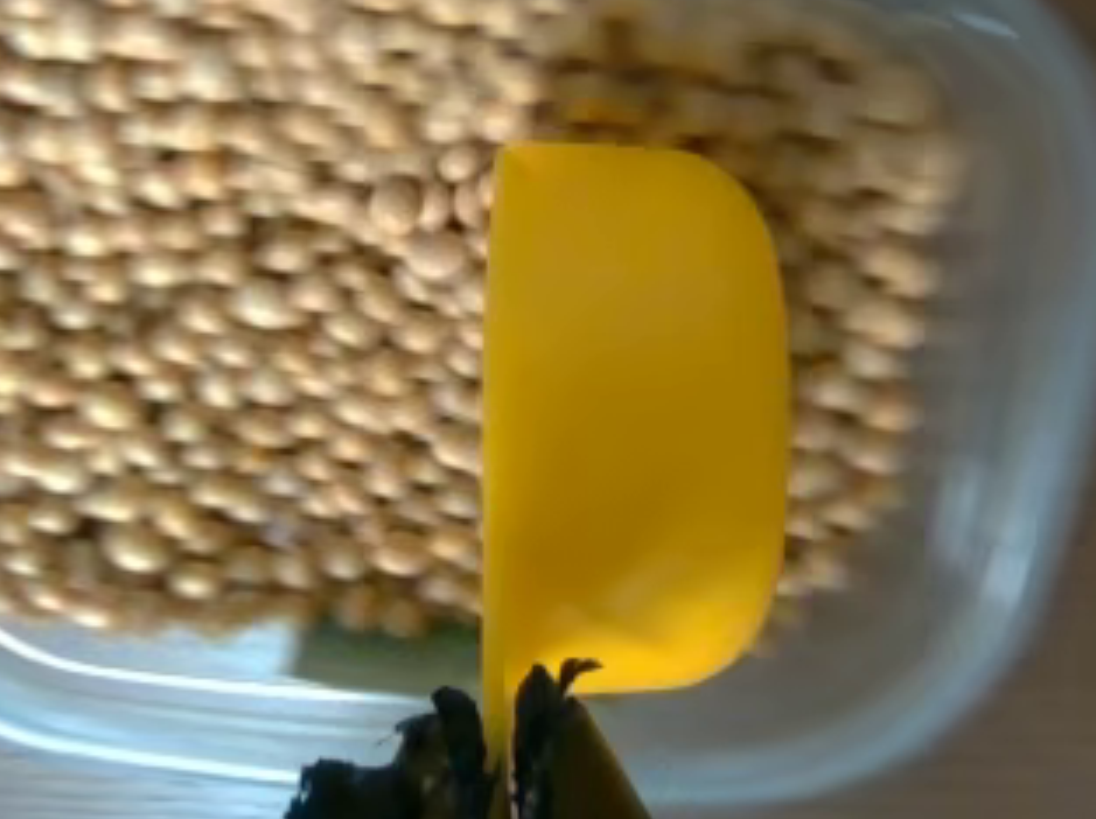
1. From this photo, how wide is the bright yellow scoop, in cm? Digits only.
3
2. Check the length of the bright yellow scoop. [cm] Digits only.
6
